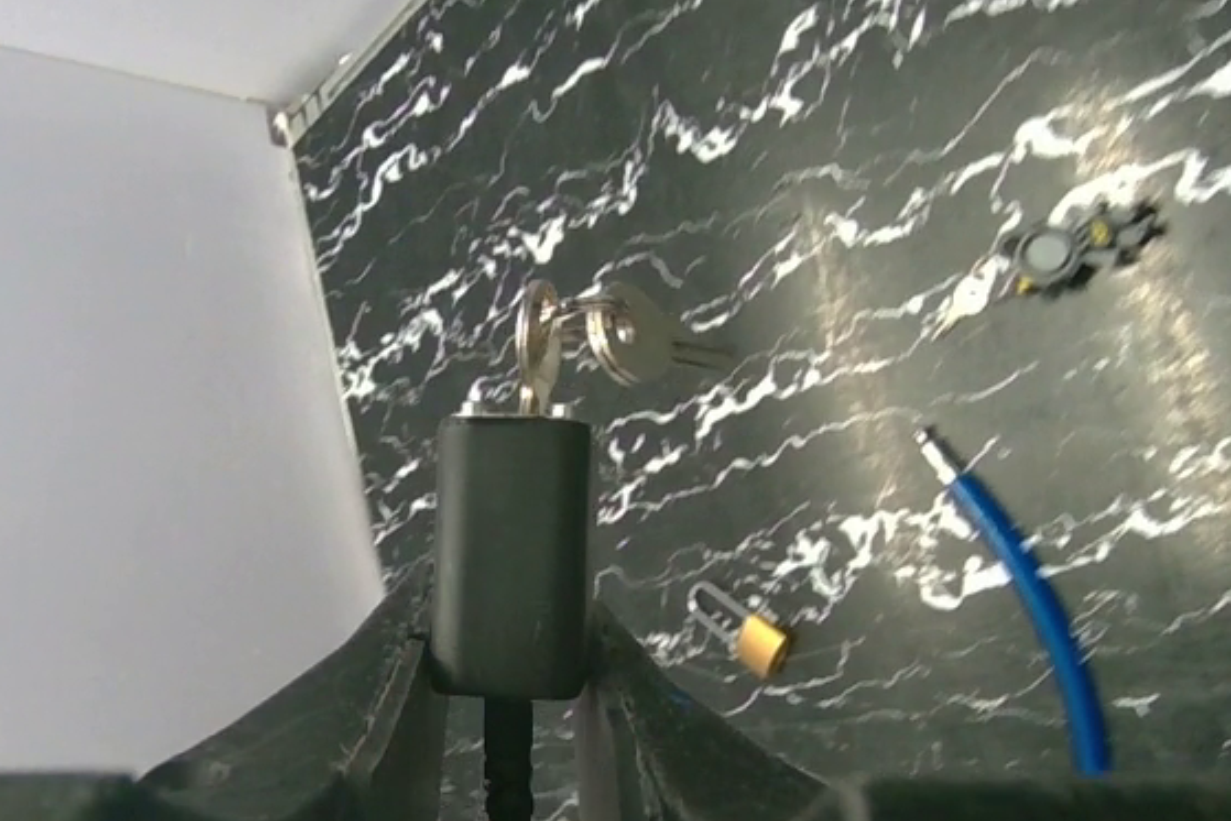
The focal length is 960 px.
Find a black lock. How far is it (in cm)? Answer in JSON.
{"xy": [509, 610], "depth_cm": 10.2}
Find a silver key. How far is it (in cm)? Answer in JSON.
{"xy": [639, 340], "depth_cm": 61.4}
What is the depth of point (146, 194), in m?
0.838
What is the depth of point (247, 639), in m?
0.792
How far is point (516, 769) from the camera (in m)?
0.108
